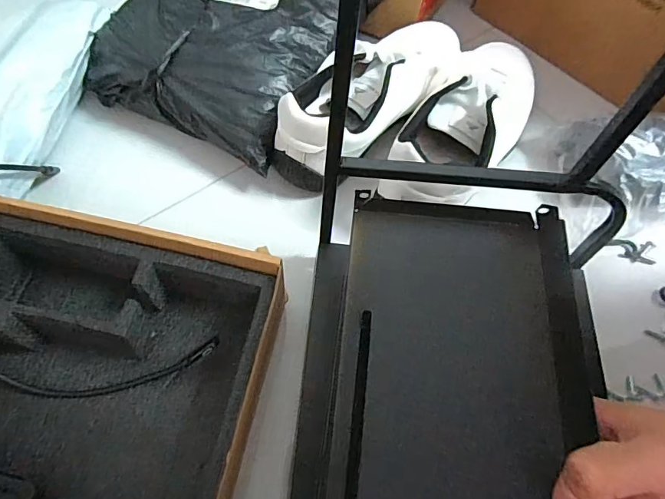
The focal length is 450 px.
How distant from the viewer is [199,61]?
440 millimetres

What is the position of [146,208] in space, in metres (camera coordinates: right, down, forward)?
(-0.196, -0.043, 0.459)

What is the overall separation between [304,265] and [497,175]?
18.7 centimetres

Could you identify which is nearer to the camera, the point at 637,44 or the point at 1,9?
the point at 637,44

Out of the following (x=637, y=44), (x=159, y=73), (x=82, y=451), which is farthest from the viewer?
(x=637, y=44)

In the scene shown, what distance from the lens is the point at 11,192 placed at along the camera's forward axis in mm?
394

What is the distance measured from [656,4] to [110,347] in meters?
0.60

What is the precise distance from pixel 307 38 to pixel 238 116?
11.8 centimetres

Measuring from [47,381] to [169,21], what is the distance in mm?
361

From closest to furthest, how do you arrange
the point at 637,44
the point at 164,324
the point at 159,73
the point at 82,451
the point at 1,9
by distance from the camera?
the point at 82,451 < the point at 164,324 < the point at 159,73 < the point at 637,44 < the point at 1,9

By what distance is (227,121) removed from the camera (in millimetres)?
429

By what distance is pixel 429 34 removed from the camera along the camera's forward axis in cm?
50.3

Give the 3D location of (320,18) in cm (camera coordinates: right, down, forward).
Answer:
(-1.3, -24.6, 47.9)

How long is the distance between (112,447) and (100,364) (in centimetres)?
6.5

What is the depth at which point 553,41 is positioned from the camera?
550mm

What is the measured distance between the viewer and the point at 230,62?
0.44 metres

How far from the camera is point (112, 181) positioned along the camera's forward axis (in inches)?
18.20

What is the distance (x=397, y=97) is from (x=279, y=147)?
14.0 centimetres

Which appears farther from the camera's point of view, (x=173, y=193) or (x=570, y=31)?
(x=570, y=31)

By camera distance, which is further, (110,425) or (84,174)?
(84,174)

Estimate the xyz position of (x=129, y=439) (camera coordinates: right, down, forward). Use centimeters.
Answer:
(-15.5, 14.4, 33.1)

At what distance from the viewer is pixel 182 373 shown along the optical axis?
1.170ft

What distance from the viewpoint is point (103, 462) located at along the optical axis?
320 mm
